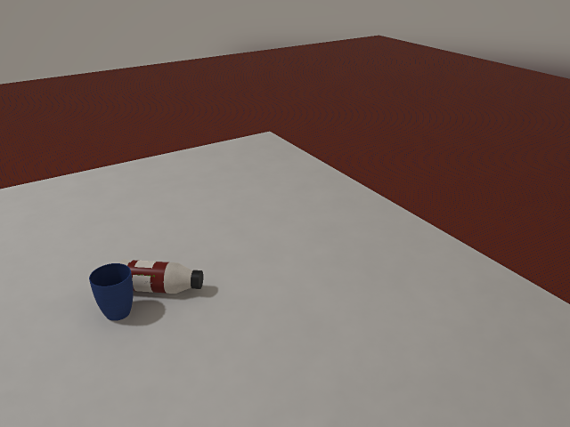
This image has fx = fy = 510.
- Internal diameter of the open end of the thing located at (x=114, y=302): 0.057 m
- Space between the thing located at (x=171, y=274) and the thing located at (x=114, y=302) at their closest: 0.013 m
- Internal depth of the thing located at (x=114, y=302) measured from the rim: 0.068 m
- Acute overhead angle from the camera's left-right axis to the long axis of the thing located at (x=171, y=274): 6°
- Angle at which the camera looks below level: 29°
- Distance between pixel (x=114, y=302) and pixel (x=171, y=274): 0.097 m
